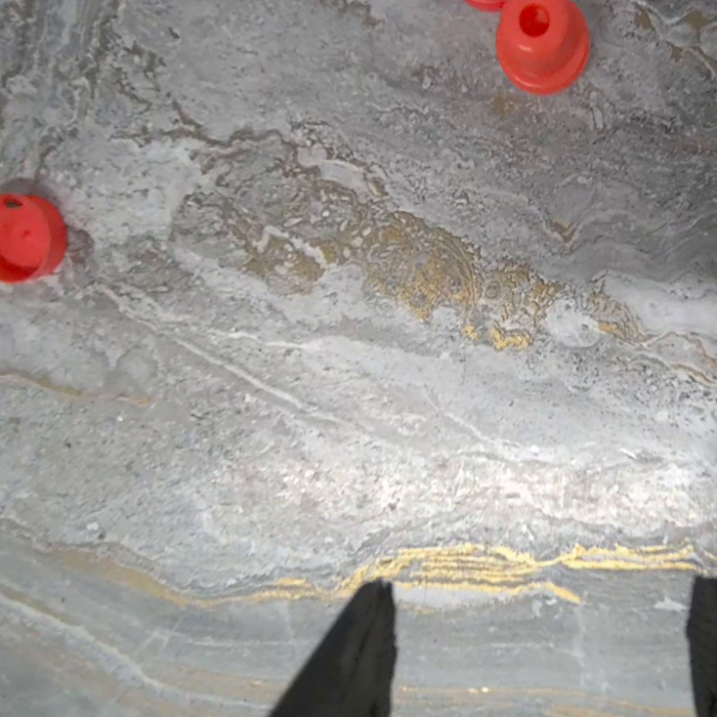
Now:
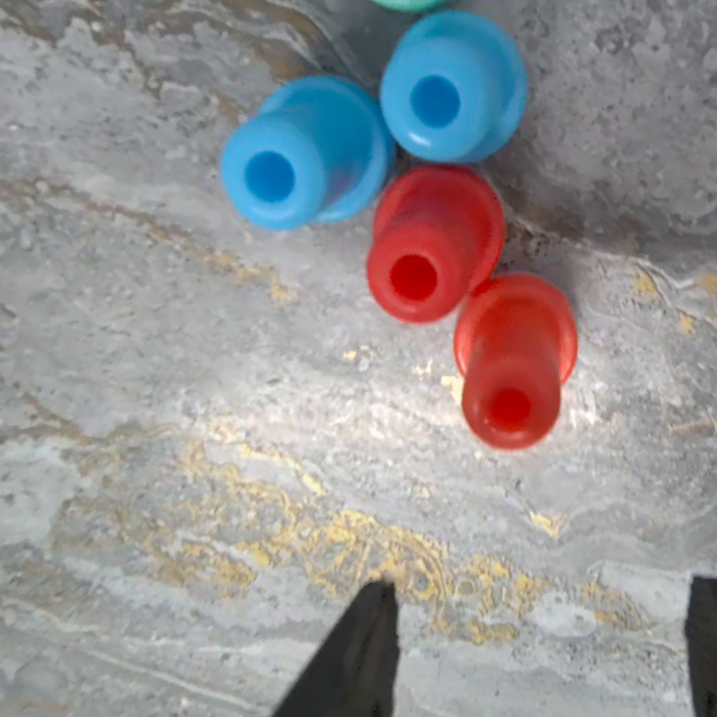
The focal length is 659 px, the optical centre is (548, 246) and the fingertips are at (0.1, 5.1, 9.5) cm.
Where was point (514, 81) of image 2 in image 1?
out of view
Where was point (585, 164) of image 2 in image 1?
out of view
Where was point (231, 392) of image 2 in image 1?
[324, 104]
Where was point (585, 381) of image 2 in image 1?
[595, 101]
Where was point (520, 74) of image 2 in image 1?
out of view
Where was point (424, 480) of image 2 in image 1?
[464, 186]
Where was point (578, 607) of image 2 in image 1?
[584, 315]
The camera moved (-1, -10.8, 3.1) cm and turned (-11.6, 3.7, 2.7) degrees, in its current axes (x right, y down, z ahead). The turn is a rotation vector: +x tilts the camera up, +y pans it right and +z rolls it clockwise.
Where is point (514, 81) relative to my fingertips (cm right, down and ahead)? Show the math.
Same point in image 1: out of view, so can't triangulate
Depth ≈ 11.8 cm
Right of the camera ≈ -0.6 cm
Down from the camera ≈ -2.8 cm
Offset = (right, down, depth) − fingertips = (-0.6, -2.8, 11.8) − (0.1, 5.1, 9.5) = (-0.7, -7.9, 2.3) cm
If I closed now, would that point be between the fingertips? no
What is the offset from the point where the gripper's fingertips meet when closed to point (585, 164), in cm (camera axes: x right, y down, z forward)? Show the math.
Same point in image 1: out of view, so can't triangulate
Depth ≈ 14.0 cm
Right of the camera = (x − centre x) × depth / focal length = (585 − 548) × 14.0 / 659 = 0.8 cm
Down from the camera = (y − centre y) × depth / focal length = (164 − 246) × 14.0 / 659 = -1.7 cm
Offset = (right, down, depth) − fingertips = (0.8, -1.7, 14.0) − (0.1, 5.1, 9.5) = (0.7, -6.8, 4.5) cm
If I closed now, would that point be between the fingertips? no
